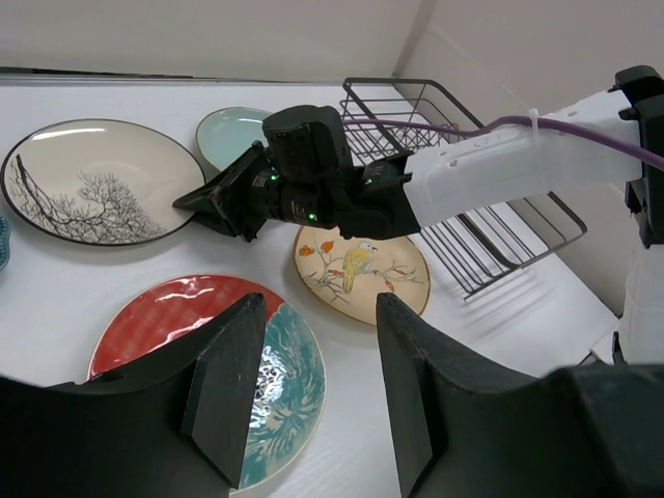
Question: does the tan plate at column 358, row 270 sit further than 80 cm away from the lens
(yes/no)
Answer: no

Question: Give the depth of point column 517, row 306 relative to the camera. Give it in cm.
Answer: 63.2 cm

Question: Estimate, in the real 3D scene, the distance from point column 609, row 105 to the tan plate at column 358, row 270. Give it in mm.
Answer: 328 mm

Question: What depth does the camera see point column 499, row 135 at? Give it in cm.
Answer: 34.0 cm

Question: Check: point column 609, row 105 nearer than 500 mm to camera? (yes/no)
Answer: yes

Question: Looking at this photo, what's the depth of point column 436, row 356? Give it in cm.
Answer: 8.4 cm

